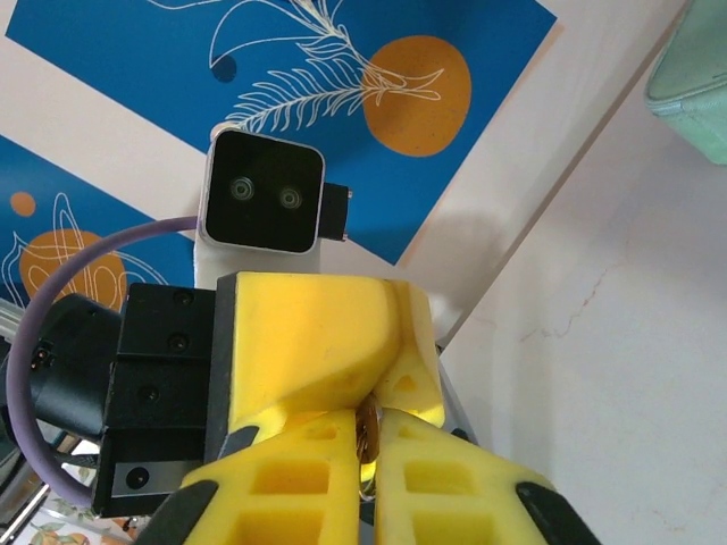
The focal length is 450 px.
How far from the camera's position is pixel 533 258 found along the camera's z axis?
0.600 metres

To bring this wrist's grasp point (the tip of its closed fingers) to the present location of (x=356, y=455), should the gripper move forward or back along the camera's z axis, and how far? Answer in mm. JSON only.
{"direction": "back", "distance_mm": 21}

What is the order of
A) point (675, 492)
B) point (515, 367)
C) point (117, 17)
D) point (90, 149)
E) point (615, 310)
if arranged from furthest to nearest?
point (90, 149)
point (117, 17)
point (515, 367)
point (615, 310)
point (675, 492)

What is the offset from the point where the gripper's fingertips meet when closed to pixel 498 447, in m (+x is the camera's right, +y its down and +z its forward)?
(0.143, 0.151, 0.373)

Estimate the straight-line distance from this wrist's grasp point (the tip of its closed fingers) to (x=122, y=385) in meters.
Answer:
0.082

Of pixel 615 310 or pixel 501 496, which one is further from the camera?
pixel 615 310

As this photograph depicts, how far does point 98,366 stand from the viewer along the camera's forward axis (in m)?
0.190

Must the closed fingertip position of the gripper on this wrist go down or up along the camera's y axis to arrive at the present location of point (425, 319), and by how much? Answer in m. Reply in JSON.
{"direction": "up", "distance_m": 0.023}

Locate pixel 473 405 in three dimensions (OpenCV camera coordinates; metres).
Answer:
(0.137, 0.164, 0.546)

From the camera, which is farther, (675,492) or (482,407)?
(482,407)

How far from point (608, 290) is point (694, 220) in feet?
0.312

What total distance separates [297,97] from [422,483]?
616 millimetres

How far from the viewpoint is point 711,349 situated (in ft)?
1.046

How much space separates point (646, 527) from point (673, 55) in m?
0.380

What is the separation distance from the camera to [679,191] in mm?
423

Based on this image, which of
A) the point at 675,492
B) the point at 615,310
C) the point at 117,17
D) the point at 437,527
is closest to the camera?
the point at 437,527

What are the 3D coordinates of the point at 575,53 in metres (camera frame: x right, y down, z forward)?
(0.301, -0.308, 0.622)

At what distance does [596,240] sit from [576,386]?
178 millimetres

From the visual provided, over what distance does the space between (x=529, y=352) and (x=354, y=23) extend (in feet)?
1.561

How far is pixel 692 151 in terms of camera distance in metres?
0.435

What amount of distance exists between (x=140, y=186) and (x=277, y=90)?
24.2cm

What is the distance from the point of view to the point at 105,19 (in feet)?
1.867

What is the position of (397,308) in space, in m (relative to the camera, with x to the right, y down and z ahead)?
(0.007, 0.007, 0.085)

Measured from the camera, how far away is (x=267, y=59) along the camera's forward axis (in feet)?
1.957

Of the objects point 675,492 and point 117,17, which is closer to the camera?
point 675,492

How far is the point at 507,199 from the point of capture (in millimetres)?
679

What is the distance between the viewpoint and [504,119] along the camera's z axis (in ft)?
2.108
